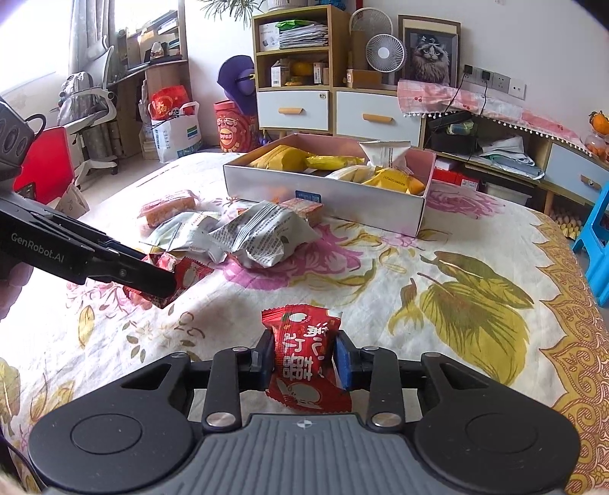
Prompt: depth from camera for the spot at pixel (414, 347)
Response: Approx. 18cm.

Prompt: Please tell me the depth of the red foil snack packet at (304, 354) as seen from the camera.
Response: Approx. 12cm.

Prompt: Could you check if the spot at pixel (289, 240) is closer to the camera than 10cm?
Response: No.

Prompt: Need depth of the spot at pixel (408, 384) from the camera.
Response: Approx. 9cm.

